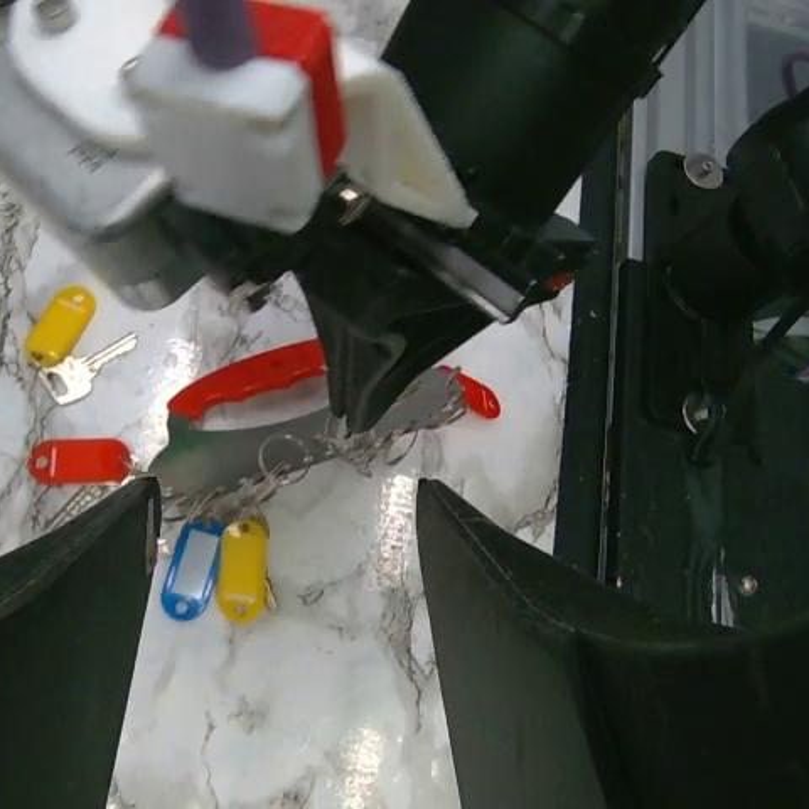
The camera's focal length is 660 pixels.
(1) distance gripper fingertips→the yellow key at column 53, row 337 in inches? A rough figure will do.
Solution: 9 inches
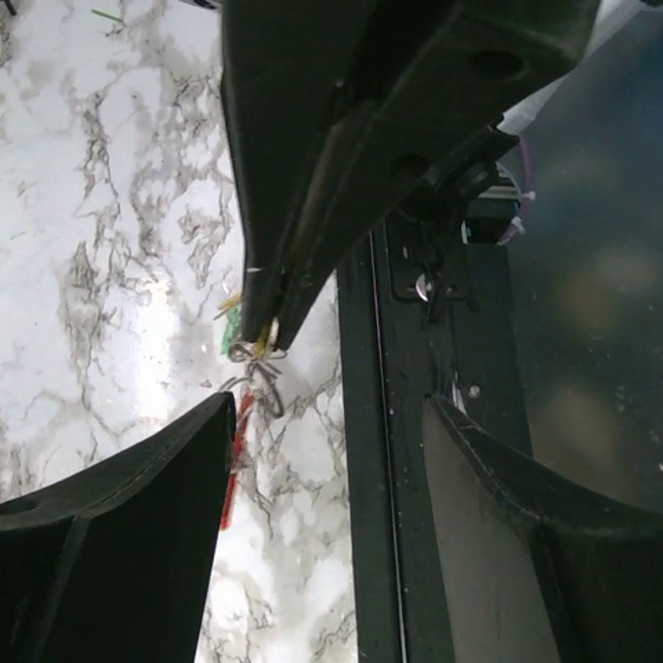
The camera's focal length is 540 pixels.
(2) distance gripper fingertips→the red tag at column 246, row 401 in inches? A rough figure will do.
Solution: 11 inches
